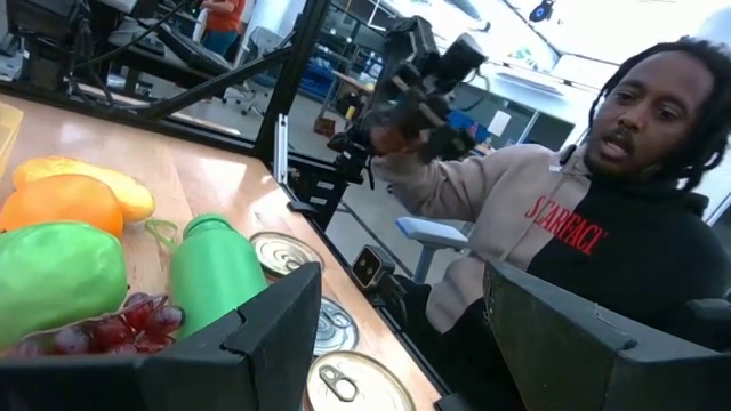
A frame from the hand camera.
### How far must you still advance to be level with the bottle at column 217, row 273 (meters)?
0.145

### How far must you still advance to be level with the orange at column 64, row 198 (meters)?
0.171

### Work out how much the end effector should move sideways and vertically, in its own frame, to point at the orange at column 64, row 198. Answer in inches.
left: 9.7 and down: 1.3

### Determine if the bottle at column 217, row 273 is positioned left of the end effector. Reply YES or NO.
YES.

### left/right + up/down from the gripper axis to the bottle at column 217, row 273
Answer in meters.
left: 0.123 and down: 0.083

